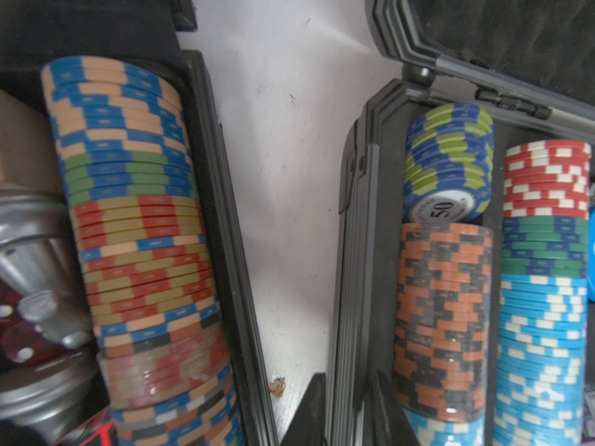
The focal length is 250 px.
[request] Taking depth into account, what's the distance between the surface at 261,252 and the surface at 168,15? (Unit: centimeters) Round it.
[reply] Around 10cm.
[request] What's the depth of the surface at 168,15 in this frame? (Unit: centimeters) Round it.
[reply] It's roughly 10cm from the lens.
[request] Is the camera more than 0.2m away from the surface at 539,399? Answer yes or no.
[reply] No
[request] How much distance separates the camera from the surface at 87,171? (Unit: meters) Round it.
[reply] Close to 0.09m.
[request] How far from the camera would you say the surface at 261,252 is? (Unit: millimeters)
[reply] About 138mm.
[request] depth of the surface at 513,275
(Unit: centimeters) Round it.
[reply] Around 10cm.
